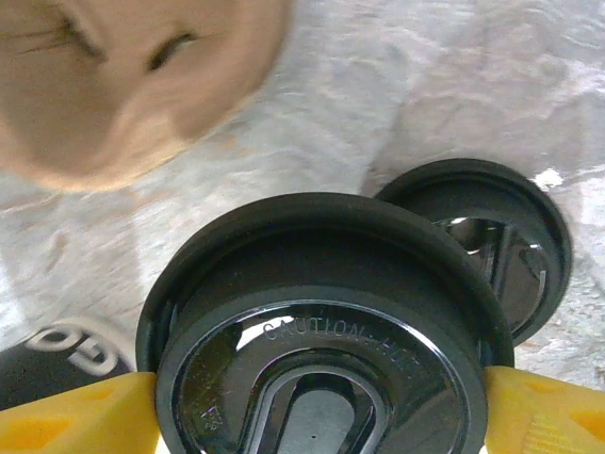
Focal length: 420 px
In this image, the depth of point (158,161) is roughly 12 cm.
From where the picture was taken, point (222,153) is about 17 cm away.
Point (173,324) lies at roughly 10 cm from the camera.
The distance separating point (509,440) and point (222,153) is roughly 14 cm.
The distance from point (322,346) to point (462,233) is 9 cm.
